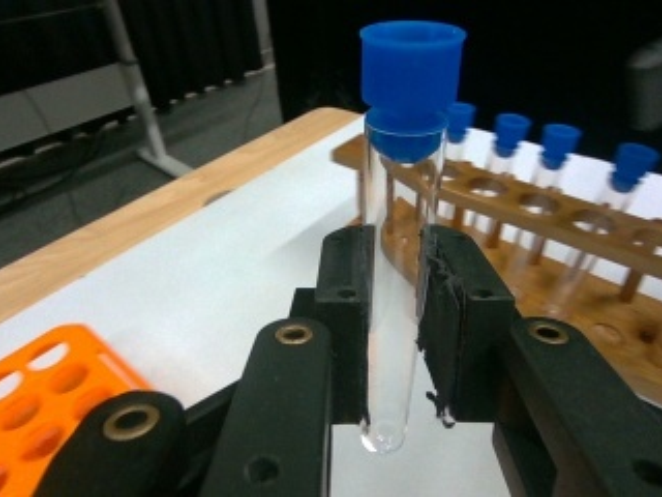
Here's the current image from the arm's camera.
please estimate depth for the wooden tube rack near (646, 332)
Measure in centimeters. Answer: 26.4
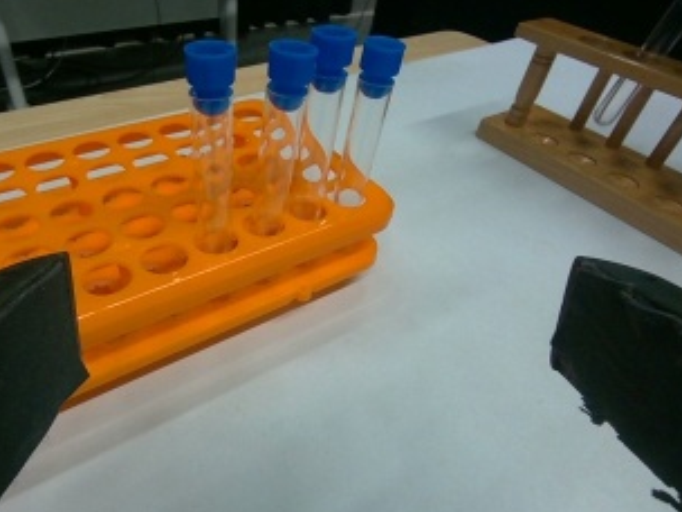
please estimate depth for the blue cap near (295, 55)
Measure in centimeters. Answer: 15.7
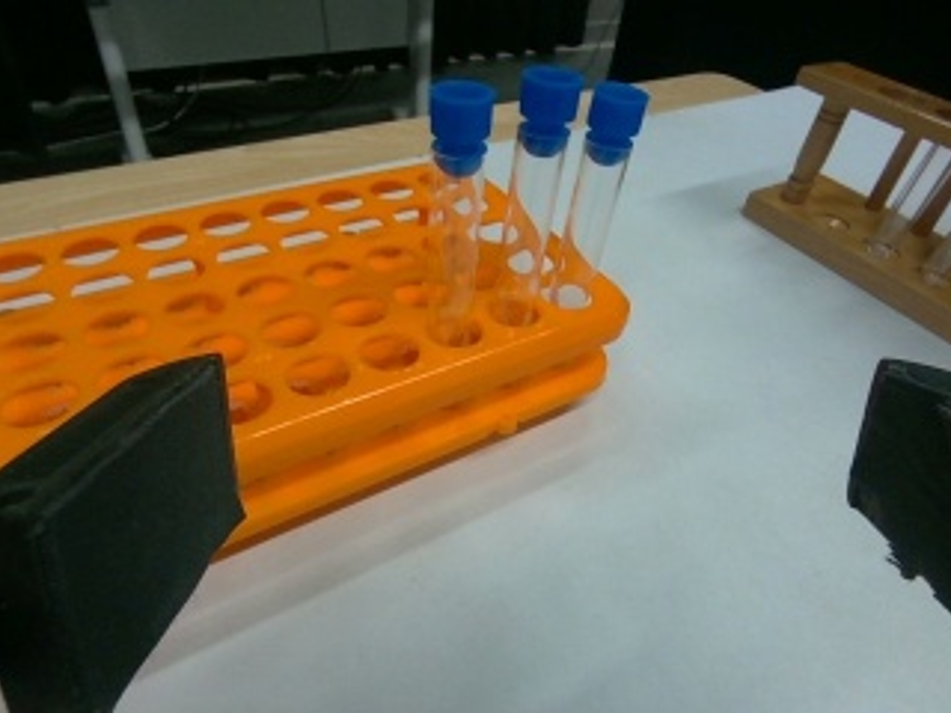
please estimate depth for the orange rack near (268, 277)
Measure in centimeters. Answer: 21.7
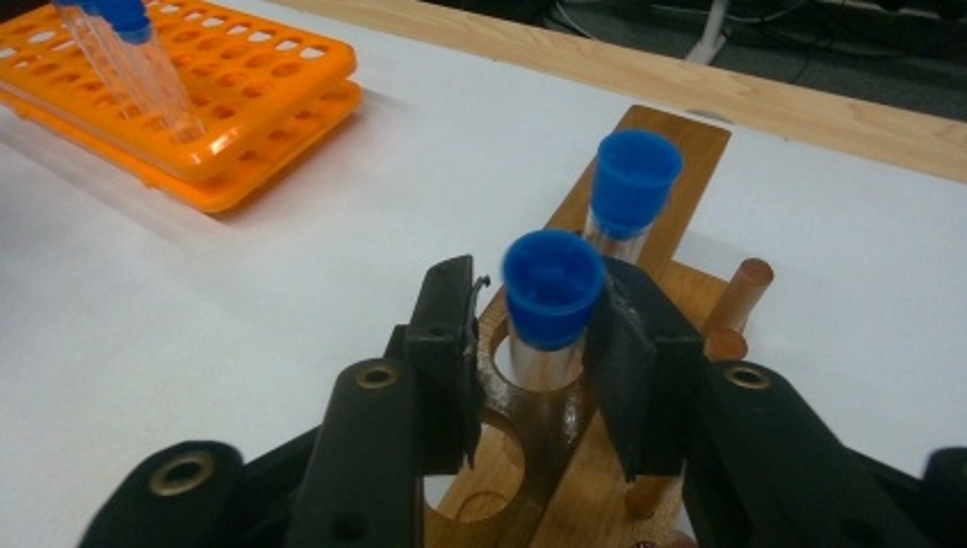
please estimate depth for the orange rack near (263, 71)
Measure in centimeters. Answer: 27.6
